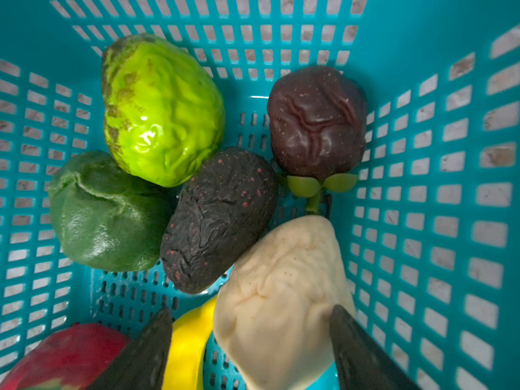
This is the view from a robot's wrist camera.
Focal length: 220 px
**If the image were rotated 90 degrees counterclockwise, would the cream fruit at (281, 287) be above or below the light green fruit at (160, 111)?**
above

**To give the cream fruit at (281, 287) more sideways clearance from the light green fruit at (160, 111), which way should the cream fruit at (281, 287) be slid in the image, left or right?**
right

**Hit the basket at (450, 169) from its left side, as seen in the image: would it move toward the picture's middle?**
no

